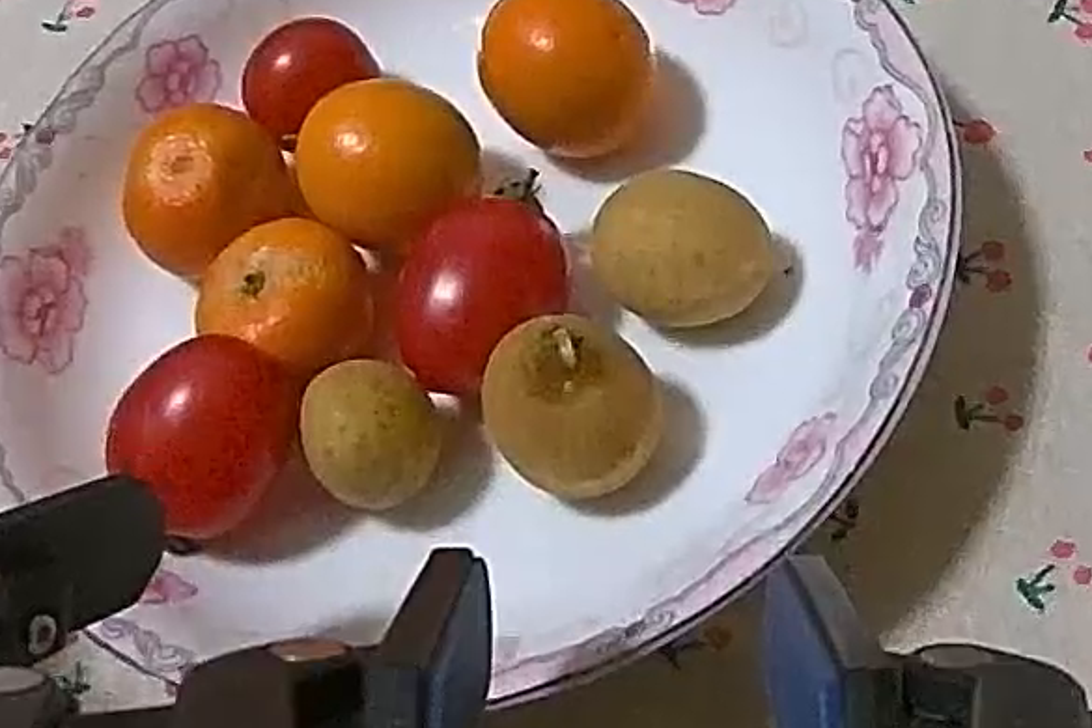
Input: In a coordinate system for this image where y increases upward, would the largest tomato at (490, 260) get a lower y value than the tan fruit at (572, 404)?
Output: No.
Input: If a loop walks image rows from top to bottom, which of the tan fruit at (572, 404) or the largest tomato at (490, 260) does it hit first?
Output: The largest tomato.
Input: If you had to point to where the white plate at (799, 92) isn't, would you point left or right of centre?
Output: Left.
